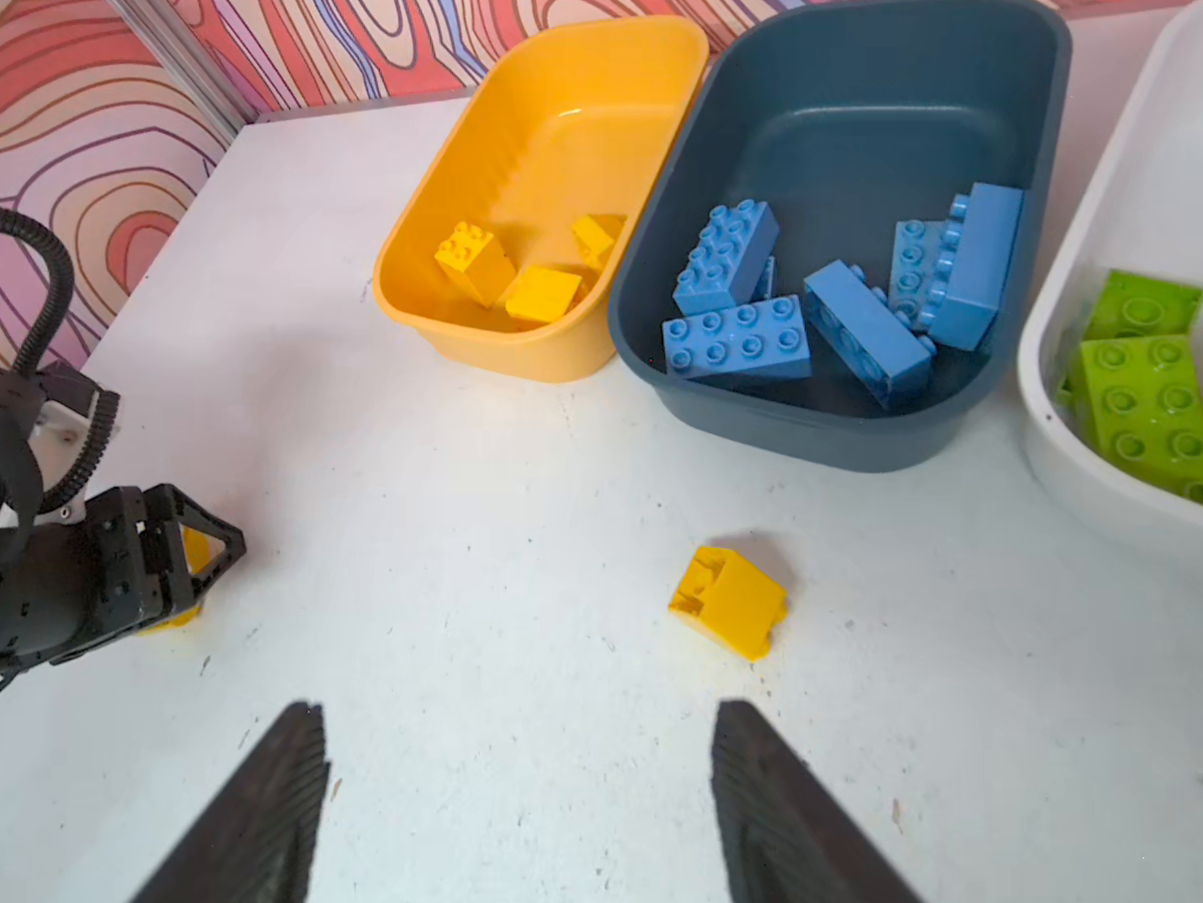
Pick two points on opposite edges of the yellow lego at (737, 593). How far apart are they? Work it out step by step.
Real size ≈ 3.3 cm
Edges: (711, 636), (755, 565)
Size in the image = √((755 − 711)² + (636 − 565)²) = 84 px
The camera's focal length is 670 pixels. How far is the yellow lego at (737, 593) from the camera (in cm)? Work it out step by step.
Distance from the camera = focal length × real size / size in the image = 670 × 3.3 / 84 = 26.3 cm
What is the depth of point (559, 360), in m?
0.37
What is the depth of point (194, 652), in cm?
41.2
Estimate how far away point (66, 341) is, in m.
0.69
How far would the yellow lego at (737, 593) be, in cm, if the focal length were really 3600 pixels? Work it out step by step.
Distance from the camera = focal length × real size / size in the image = 3600 × 3.3 / 84 = 141.4 cm
